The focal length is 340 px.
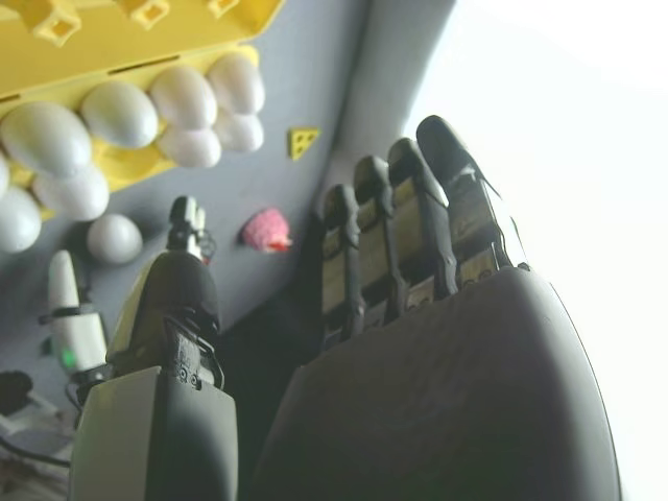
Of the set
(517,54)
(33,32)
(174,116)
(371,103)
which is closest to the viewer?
(33,32)

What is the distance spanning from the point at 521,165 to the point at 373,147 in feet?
0.684

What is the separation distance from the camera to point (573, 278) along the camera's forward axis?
0.445 metres

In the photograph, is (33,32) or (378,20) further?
(378,20)

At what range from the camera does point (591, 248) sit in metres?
0.410

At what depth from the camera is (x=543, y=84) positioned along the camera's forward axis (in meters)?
0.332

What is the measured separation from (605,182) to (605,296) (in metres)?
0.158

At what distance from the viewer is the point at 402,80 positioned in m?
0.417

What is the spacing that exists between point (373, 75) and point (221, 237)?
0.306 meters

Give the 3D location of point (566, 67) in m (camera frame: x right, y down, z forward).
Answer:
(0.190, -0.181, 0.310)

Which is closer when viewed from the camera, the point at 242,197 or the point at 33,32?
the point at 33,32

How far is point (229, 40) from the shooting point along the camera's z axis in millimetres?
247

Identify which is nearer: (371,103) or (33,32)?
(33,32)

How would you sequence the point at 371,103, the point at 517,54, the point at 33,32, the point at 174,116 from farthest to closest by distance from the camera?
the point at 371,103 > the point at 517,54 > the point at 174,116 > the point at 33,32

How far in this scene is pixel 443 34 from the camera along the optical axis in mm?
358

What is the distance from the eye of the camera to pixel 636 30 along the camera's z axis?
0.263 metres

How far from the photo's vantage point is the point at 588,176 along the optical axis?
0.363m

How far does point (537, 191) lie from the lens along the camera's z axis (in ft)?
1.337

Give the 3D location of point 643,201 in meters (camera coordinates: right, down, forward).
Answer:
(0.290, -0.065, 0.345)

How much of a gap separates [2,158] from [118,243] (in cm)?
13.6

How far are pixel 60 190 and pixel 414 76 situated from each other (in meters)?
0.364

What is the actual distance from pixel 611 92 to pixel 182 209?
41.7cm

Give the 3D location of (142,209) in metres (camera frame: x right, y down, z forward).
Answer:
(-0.222, -0.058, 0.354)
